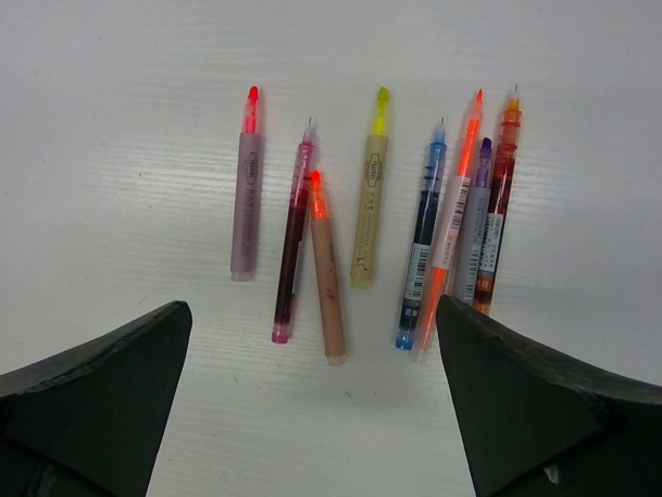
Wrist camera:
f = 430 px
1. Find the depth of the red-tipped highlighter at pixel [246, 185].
Its depth is about 23.1 cm.
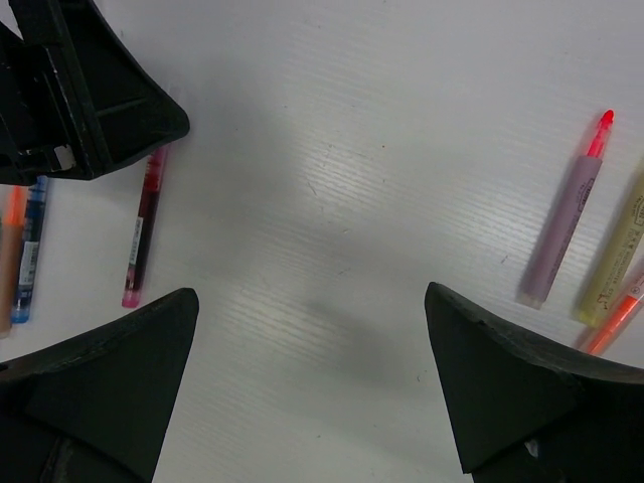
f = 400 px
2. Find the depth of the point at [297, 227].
Its depth is about 23.3 cm.
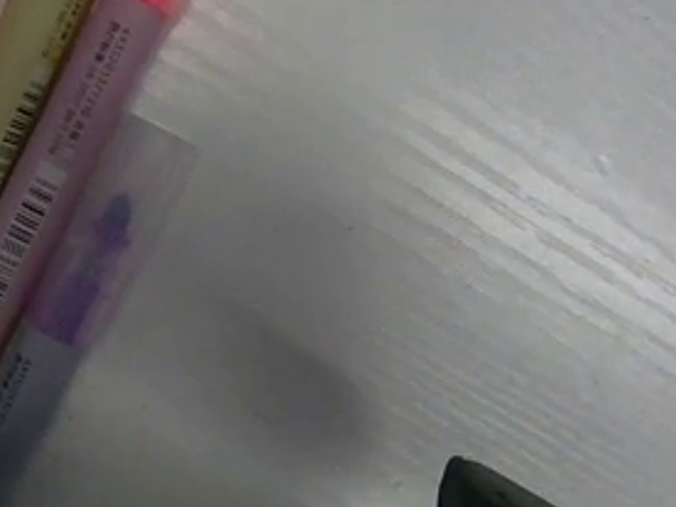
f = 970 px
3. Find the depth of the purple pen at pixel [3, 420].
Its depth is about 16.0 cm.
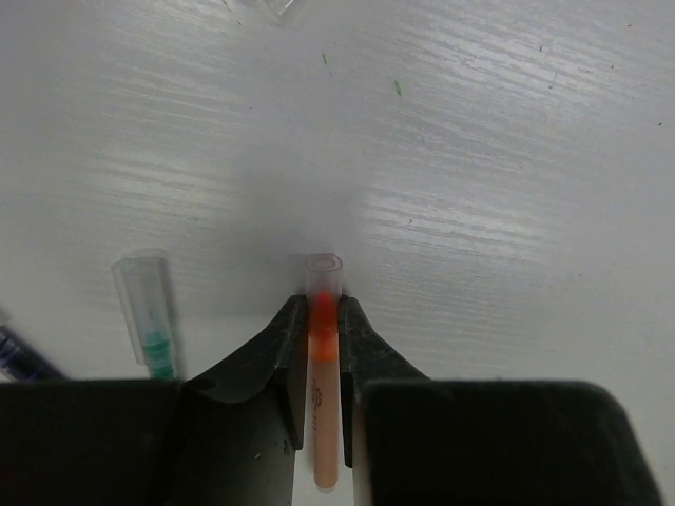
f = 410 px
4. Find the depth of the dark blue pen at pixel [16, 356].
Its depth is about 14.5 cm.
